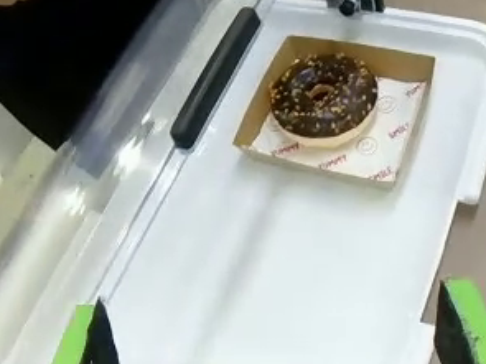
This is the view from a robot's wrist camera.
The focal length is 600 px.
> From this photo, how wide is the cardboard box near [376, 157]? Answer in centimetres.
About 14.6 centimeters across.
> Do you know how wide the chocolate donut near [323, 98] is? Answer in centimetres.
Around 8.9 centimeters across.
